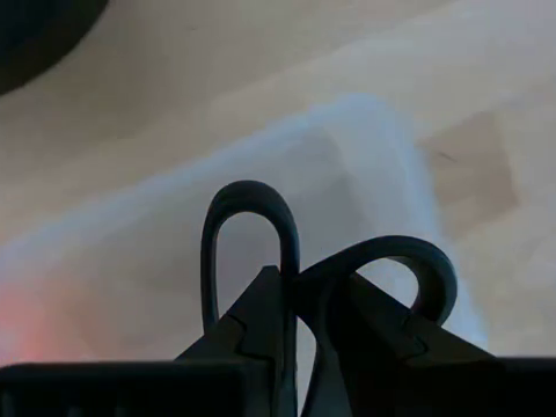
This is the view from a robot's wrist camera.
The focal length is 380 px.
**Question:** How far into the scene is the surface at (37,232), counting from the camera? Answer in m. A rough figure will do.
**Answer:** 0.12 m

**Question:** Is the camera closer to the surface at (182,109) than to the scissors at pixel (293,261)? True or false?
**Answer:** False

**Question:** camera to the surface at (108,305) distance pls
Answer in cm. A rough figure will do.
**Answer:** 13 cm

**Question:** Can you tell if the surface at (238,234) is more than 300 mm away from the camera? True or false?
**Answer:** False

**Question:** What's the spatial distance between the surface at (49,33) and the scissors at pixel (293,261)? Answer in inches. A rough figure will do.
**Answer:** 4 in

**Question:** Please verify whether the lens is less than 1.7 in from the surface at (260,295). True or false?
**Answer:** False

